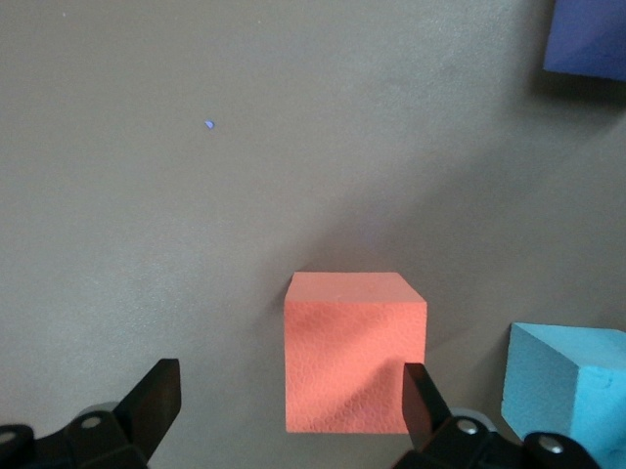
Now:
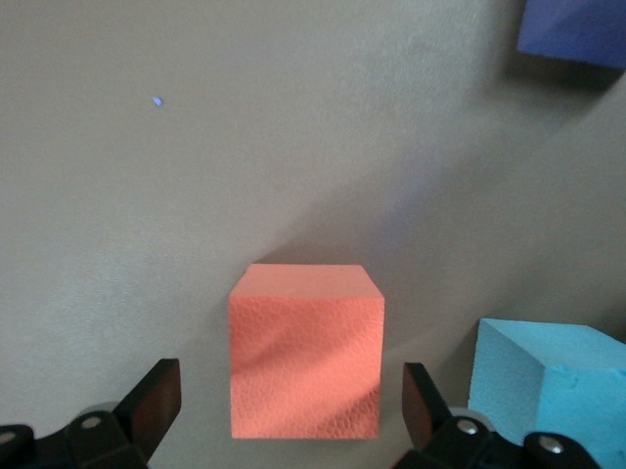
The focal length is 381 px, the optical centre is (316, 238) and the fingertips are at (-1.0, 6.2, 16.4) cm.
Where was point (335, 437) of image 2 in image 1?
[382, 432]
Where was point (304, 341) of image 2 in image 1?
[353, 342]
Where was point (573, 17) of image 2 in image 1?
[598, 41]
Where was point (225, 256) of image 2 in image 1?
[270, 265]
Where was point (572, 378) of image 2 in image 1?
[606, 379]
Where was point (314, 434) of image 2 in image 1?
[362, 429]
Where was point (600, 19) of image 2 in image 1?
[623, 42]
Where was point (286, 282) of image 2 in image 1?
[332, 289]
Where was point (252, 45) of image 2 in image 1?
[296, 72]
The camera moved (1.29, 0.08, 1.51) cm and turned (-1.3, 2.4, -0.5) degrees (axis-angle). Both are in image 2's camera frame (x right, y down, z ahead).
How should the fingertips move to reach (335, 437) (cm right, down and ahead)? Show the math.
In image 1: (382, 432)
Lens distortion: small
With the camera's turn undone = (382, 432) rotated by (1.3, -2.4, 0.5) degrees = (363, 421)
Disparity in x = 363 - 335 = 28 px
Pixels from centre = 363 - 316 = 47 px
Depth = (focal length * move right - pixels from centre * move ahead) / disparity = (381 * 1.29 - 47 * 1.51) / 28 = (491.49 - 70.97) / 28 = 420.52 / 28 = 15.0 cm
Right of the camera = (x - centre x) * depth / focal length = (335 - 316) * 15.0 / 381 = 0.7 cm
Down from the camera = (y - centre y) * depth / focal length = (437 - 238) * 15.0 / 381 = 7.8 cm
Offset = (right, down, depth) - fingertips = (0.7, 7.8, 15.0) - (-1.0, 6.2, 16.4) = (1.7, 1.6, -1.4) cm
Would closing now pinch that exact spot? maybe
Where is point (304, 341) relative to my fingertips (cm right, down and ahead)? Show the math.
In image 1: (353, 342)
Lens distortion: small
With the camera's turn undone = (353, 342) rotated by (1.3, -2.4, 0.5) degrees = (336, 333)
Disparity in x = 336 - 304 = 32 px
Pixels from centre = 336 - 316 = 20 px
Depth = (focal length * move right - pixels from centre * move ahead) / disparity = (381 * 1.29 - 20 * 1.51) / 32 = (491.49 - 30.2) / 32 = 461.29 / 32 = 14.4 cm
Right of the camera = (x - centre x) * depth / focal length = (304 - 316) * 14.4 / 381 = -0.5 cm
Down from the camera = (y - centre y) * depth / focal length = (341 - 238) * 14.4 / 381 = 3.9 cm
Offset = (right, down, depth) - fingertips = (-0.5, 3.9, 14.4) - (-1.0, 6.2, 16.4) = (0.5, -2.3, -2.0) cm
Would closing now pinch that exact spot? no
